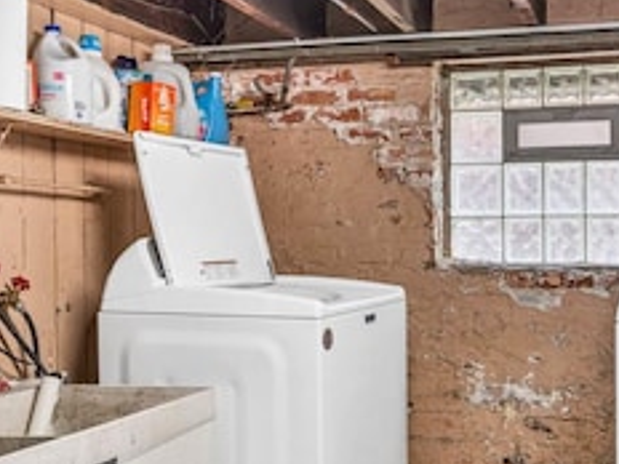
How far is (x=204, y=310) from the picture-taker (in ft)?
8.79

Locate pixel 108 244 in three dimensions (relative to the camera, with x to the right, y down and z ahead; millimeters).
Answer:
(-728, 55, 3379)

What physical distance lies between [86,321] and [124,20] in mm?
1078

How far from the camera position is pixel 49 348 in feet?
9.90

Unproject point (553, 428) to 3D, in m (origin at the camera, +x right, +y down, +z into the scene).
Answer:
(0.93, 0.75, 3.26)

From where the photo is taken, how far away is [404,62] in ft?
11.6

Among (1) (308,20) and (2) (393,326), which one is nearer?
(2) (393,326)

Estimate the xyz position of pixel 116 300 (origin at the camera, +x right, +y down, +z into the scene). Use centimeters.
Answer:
(-59, 22, 283)

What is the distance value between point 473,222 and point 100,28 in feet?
5.03

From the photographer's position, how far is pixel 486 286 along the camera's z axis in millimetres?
3373

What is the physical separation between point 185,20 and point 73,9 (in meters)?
0.72

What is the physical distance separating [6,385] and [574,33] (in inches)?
88.8

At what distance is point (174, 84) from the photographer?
335 centimetres

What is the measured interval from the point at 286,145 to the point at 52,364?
1284mm

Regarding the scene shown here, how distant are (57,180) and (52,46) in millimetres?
469

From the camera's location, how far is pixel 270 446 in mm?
2562

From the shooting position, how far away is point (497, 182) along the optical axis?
3.41m

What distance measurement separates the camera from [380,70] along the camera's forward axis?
357cm

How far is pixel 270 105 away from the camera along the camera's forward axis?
371 cm

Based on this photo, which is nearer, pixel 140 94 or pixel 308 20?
pixel 140 94
